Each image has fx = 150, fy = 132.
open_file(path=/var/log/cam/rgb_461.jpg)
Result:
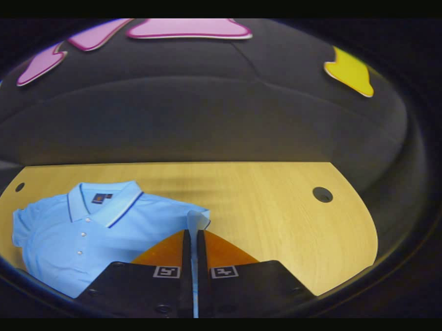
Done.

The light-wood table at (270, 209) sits 26cm from the camera.
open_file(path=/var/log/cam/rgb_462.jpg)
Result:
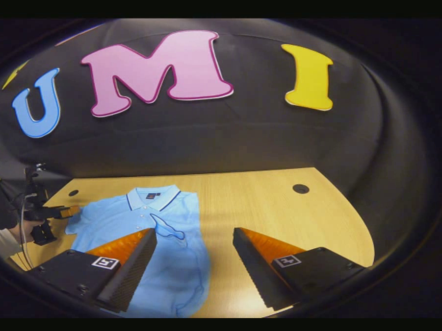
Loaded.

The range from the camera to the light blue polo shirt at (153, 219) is 34cm.
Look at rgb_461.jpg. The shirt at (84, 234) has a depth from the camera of 14cm.
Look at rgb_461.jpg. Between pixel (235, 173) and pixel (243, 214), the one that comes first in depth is pixel (243, 214).
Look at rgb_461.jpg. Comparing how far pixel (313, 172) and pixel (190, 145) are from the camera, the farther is pixel (313, 172).
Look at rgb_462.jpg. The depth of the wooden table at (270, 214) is 37cm.
